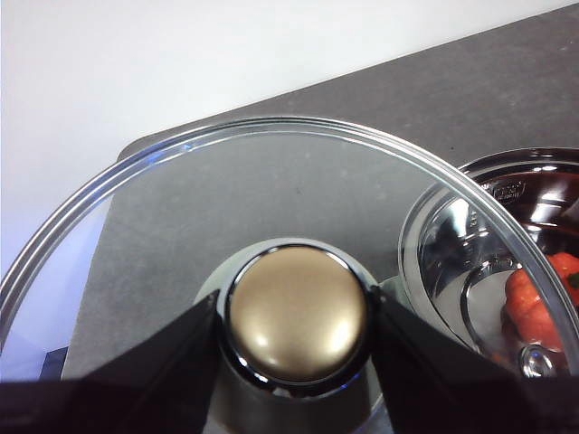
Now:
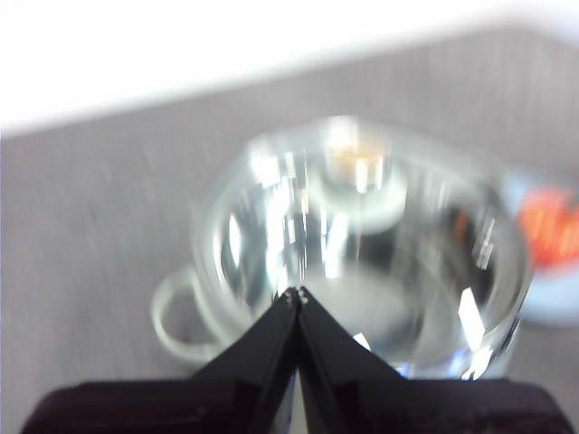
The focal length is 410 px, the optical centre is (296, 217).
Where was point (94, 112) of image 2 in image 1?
[297, 97]
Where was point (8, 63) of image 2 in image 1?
[235, 61]
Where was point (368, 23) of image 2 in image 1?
out of view
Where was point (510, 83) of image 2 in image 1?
out of view
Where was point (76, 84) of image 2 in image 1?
[285, 73]
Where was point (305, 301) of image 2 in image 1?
on the gripper
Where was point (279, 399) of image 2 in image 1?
on the gripper
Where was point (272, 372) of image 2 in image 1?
on the gripper
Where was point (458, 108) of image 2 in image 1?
out of view
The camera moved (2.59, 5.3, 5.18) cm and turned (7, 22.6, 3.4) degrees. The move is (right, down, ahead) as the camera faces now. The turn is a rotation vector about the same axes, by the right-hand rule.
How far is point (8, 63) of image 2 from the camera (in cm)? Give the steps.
Match in image 1: (235, 61)
Lens distortion: small
Corrected for the turn = (235, 61) rotated by (-7, -22.6, -3.4) degrees = (46, 107)
Shift in y = 107 - 63 = 44 px
Pixels from centre = 107 - 217 = -110 px
Depth = (focal length · move down - pixels from centre · move ahead) / shift = (410 · 5.3 - (-110) · 5.18) / 44 = (2173 - (-569.8)) / 44 = 2742.8 / 44 = 62.3 cm
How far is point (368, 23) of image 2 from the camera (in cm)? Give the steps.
Match in image 1: out of view, so can't triangulate
Depth by eye ≈ 86.0 cm
